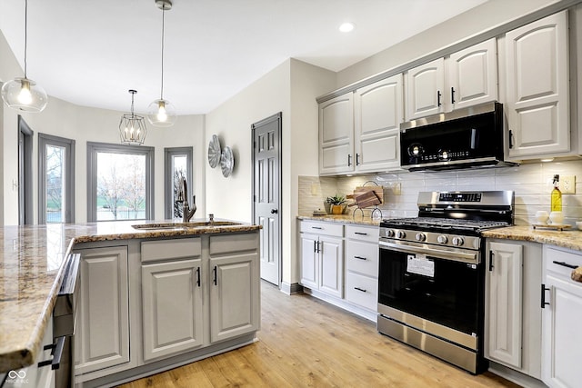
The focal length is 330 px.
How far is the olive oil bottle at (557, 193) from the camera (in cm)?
219.3
